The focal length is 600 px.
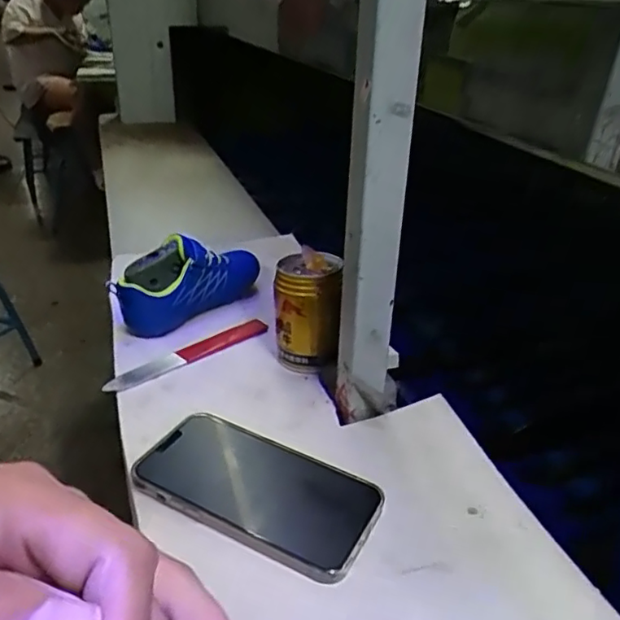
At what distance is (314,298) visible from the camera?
500 millimetres

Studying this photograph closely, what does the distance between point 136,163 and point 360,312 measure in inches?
37.64

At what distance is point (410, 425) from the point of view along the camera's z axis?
46.8 centimetres

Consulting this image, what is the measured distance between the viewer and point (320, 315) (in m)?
0.51

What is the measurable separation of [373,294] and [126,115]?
4.362 feet

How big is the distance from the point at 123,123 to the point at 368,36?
4.414 ft

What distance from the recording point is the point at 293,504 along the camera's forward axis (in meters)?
0.41

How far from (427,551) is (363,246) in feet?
0.65

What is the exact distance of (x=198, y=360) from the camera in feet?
1.76

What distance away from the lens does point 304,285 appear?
19.44 inches

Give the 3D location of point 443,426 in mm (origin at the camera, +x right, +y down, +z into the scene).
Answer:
(104, 91, 466)

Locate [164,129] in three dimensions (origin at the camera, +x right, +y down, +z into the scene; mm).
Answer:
(-346, -430, 1421)

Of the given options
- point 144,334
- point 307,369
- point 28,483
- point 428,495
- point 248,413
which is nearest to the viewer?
point 28,483

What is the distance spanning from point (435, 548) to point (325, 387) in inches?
6.69

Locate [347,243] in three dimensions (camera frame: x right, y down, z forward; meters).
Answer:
(0.027, -0.048, 0.427)

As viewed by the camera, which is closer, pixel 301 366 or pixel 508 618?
pixel 508 618

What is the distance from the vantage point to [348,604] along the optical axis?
0.34 meters

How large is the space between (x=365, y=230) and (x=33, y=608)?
30.1 cm

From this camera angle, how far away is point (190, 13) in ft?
4.74

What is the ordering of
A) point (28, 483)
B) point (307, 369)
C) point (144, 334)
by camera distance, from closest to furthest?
point (28, 483)
point (307, 369)
point (144, 334)

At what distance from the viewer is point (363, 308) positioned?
1.422 ft

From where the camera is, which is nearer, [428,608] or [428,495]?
[428,608]

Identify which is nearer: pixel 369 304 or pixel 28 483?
pixel 28 483
